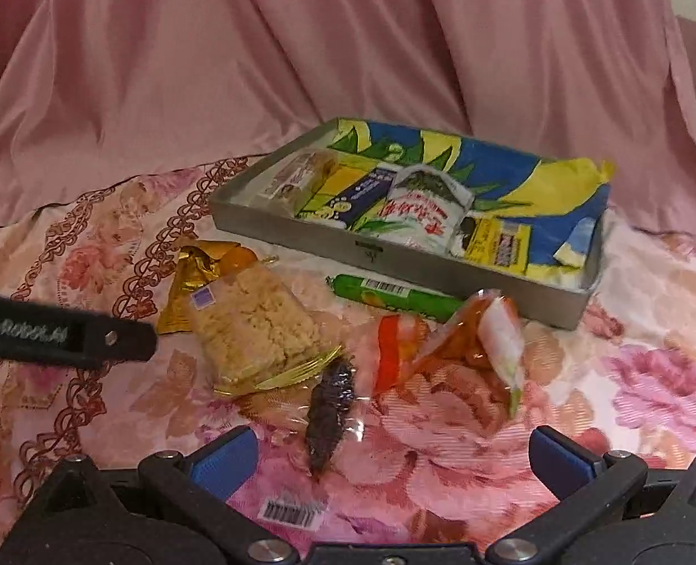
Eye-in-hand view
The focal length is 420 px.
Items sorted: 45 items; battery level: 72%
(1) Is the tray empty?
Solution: No, there are several packets in it.
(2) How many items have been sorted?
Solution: 45 items
(3) I want to know how far the spot at pixel 429,398 is from the camera.
Solution: 24.5 cm
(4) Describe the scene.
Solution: Several packaged snacks lie on a pink floral cloth, in front of a shallow grey tray holding more packets. The tray has a blue, yellow and green lining, and a pink curtain hangs behind it. Parts of a black gripper show along the bottom of the view.
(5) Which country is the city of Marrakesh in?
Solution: Morocco
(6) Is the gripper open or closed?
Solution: The gripper is open.
